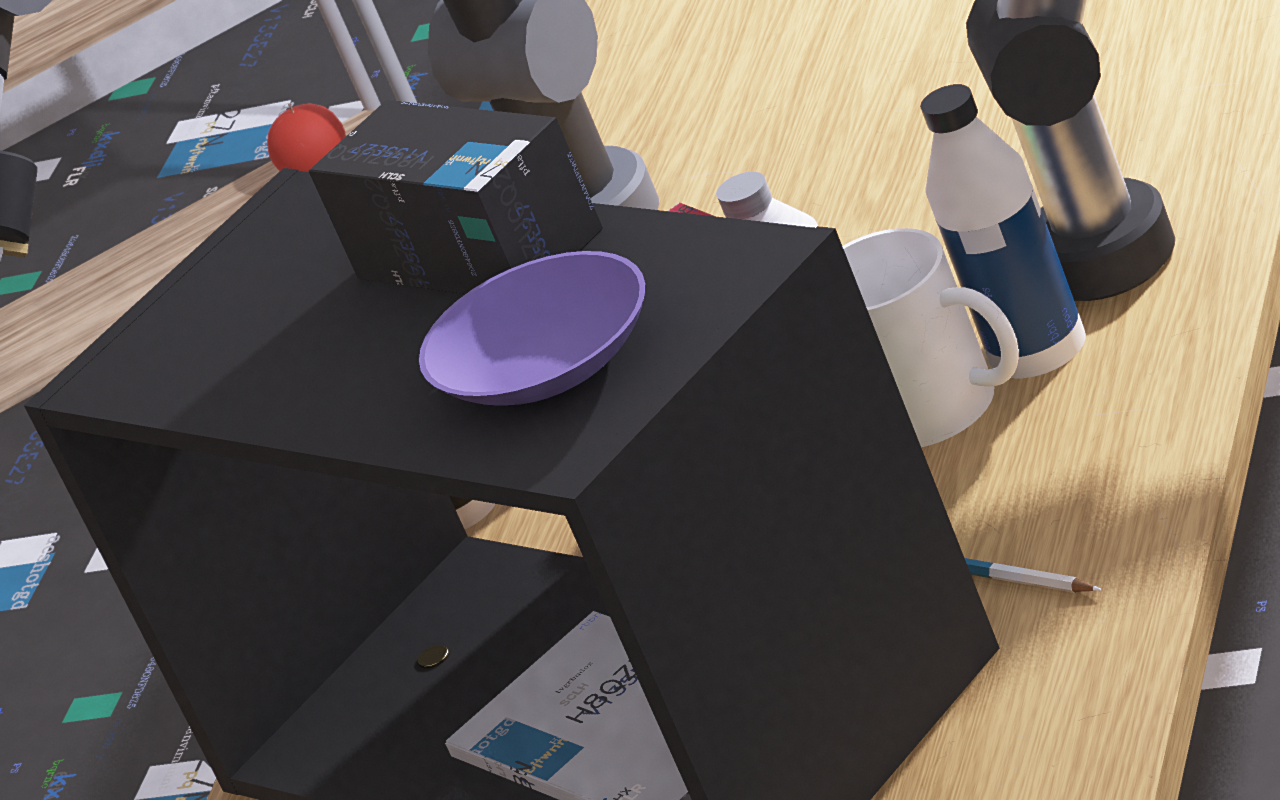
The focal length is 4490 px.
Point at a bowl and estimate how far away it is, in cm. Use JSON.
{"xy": [534, 329], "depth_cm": 226.0}
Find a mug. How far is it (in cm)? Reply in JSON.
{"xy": [929, 330], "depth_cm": 253.3}
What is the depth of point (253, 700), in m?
2.524
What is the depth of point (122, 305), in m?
4.448
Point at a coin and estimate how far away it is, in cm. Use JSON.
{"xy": [432, 656], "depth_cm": 254.3}
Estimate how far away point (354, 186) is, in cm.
232.3
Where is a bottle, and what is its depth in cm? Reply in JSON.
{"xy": [998, 234], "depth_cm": 253.6}
